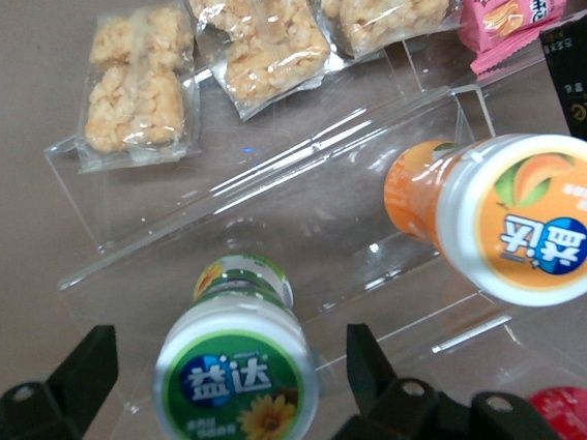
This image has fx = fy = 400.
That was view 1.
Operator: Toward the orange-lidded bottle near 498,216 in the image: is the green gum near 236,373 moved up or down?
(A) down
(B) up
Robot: B
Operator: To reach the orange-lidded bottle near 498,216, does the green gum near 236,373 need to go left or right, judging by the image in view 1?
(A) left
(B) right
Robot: B
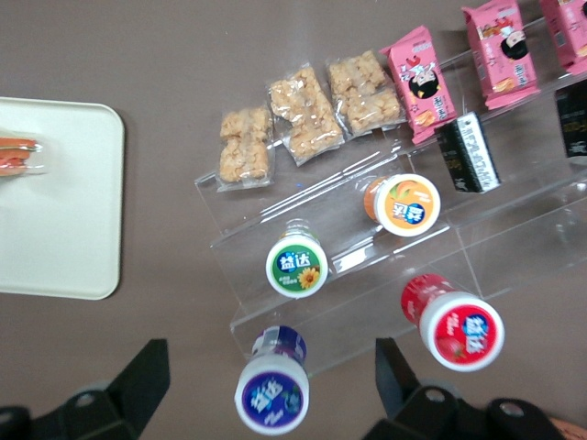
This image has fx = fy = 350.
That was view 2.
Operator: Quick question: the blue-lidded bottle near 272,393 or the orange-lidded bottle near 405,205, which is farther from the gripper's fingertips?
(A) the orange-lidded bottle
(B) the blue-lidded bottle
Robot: A
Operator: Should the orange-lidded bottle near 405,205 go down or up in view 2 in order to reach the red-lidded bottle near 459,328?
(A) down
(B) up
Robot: A
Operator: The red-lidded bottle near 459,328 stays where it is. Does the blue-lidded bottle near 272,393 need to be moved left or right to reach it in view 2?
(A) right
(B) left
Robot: A
